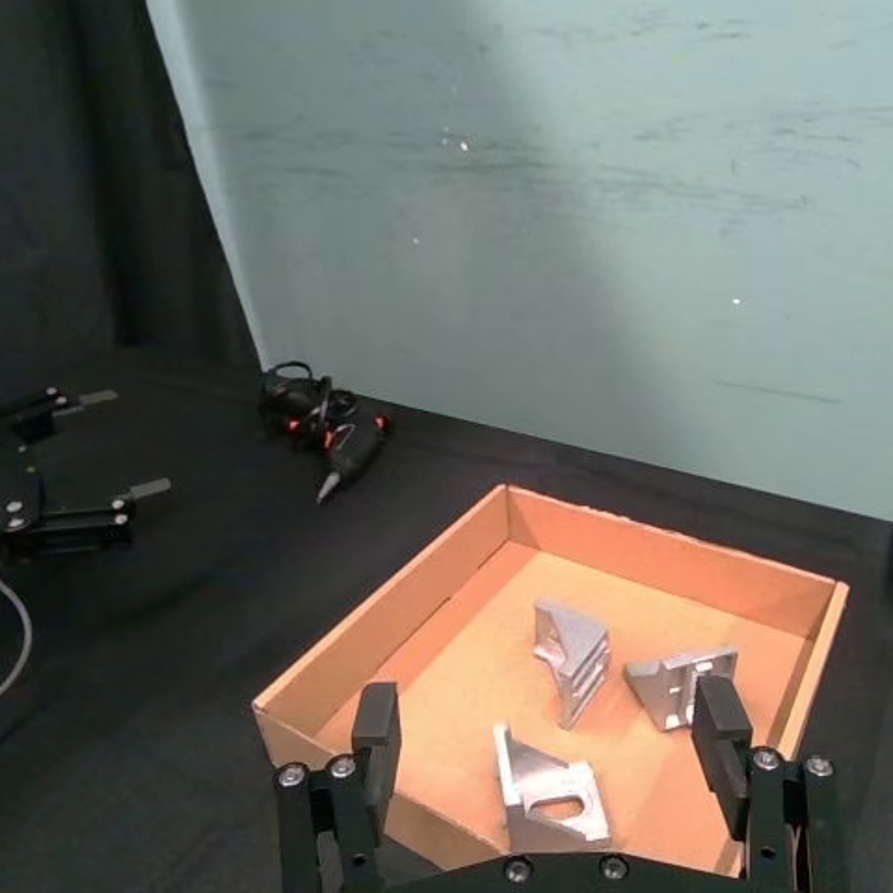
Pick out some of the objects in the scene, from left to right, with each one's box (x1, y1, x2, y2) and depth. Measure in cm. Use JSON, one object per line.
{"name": "orange cardboard box", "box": [255, 486, 848, 873], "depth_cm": 39.8}
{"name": "black electric screwdriver", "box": [316, 407, 389, 504], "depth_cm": 54.0}
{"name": "silver metal bracket", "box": [493, 724, 610, 852], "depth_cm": 29.9}
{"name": "silver metal bracket", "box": [534, 601, 610, 729], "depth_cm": 33.3}
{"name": "silver metal bracket", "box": [625, 647, 739, 731], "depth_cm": 31.5}

